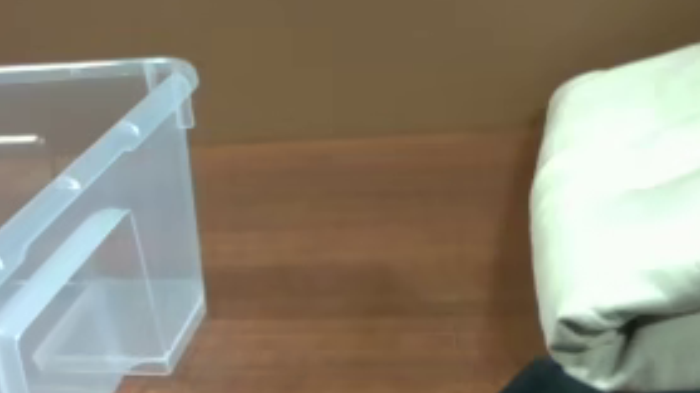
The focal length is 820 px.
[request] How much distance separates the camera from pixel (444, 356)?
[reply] About 39.9 cm.
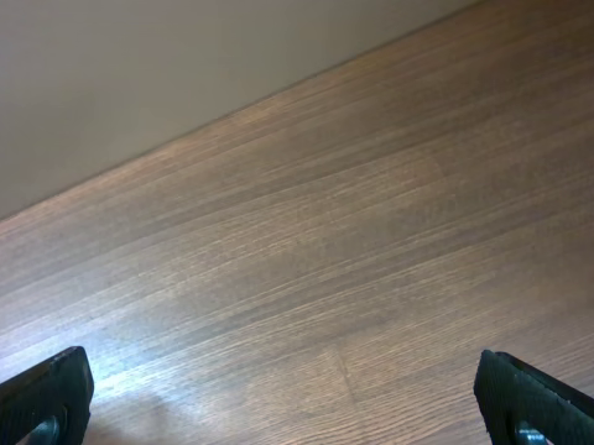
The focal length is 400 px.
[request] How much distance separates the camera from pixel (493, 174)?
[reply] About 40.6 cm.
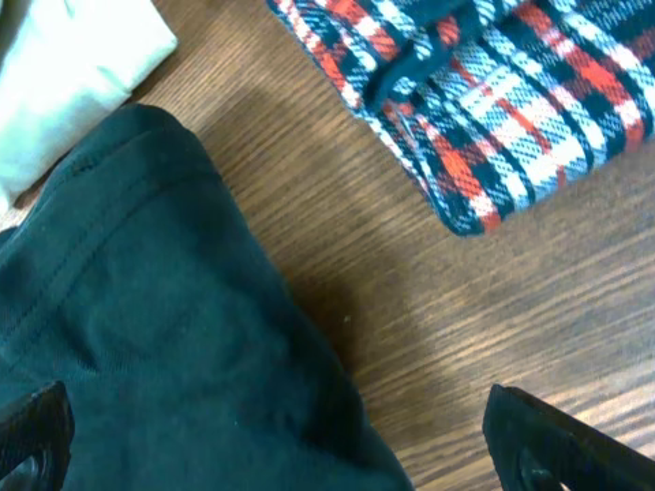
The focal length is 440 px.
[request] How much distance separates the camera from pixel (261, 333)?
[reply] About 13.0 cm.
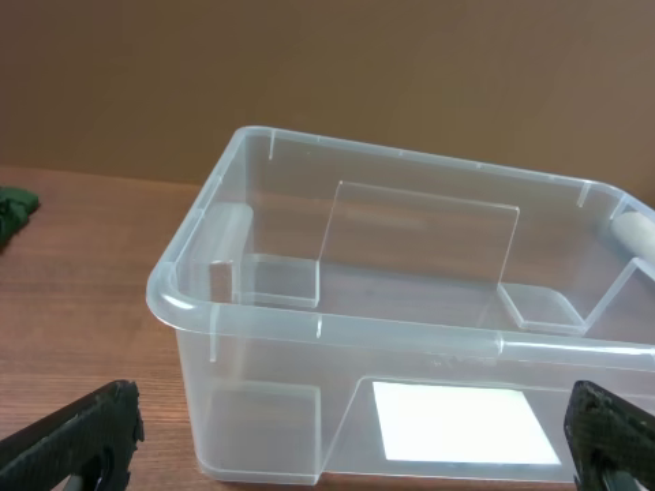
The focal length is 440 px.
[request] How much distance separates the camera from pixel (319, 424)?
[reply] About 23.0 cm.
